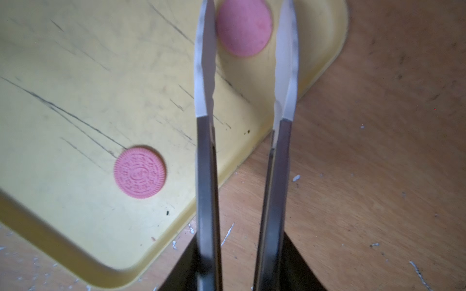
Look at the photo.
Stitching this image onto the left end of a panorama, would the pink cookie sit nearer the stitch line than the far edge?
no
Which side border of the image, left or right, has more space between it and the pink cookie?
right
